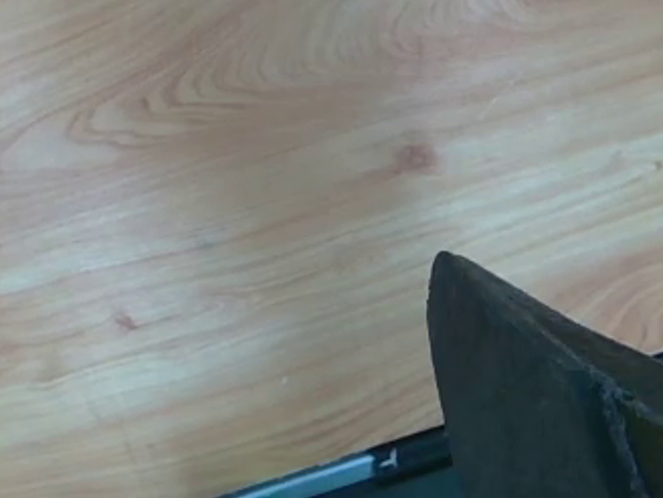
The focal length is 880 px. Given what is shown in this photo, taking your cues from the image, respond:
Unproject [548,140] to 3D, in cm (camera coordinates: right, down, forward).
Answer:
(8.4, -4.4, 35.9)

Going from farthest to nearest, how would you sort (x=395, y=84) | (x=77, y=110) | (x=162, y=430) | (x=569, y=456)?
(x=162, y=430) > (x=395, y=84) > (x=77, y=110) > (x=569, y=456)

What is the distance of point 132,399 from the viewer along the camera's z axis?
1.177 ft

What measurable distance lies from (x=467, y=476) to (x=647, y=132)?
0.27 metres

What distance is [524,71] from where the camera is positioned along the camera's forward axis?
1.145ft

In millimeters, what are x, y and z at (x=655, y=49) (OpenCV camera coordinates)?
(125, -79, 356)

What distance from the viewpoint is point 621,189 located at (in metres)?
0.37

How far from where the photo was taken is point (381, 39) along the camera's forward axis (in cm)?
33.4

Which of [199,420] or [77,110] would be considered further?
[199,420]

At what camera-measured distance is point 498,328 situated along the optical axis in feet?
0.40

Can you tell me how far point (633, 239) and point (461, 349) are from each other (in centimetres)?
26.5

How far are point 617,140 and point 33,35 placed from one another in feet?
0.76

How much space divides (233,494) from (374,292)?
10.6 centimetres

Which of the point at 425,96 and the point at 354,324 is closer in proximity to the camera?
the point at 425,96

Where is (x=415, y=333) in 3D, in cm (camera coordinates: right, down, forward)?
(3.3, 3.4, 37.4)

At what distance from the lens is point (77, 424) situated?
0.36 metres

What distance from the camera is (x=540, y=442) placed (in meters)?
0.11

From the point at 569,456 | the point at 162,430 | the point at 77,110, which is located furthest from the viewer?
the point at 162,430

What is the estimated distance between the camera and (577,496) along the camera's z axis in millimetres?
98

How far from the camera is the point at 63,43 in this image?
31.0 centimetres

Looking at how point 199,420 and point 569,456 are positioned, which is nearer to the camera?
point 569,456

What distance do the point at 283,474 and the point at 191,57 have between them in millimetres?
181
